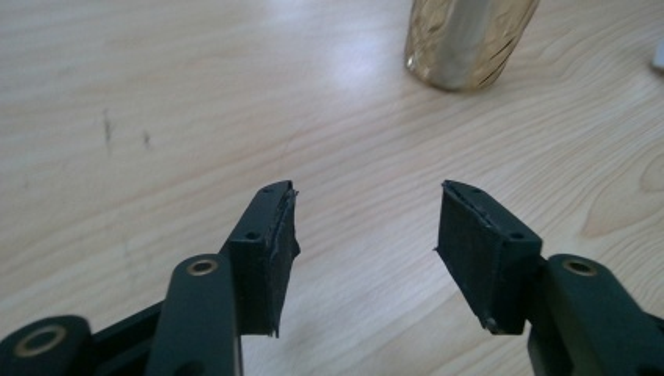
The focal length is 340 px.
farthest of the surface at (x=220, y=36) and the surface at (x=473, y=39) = surface at (x=220, y=36)
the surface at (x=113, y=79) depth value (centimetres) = 24
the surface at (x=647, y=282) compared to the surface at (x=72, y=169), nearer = surface at (x=647, y=282)
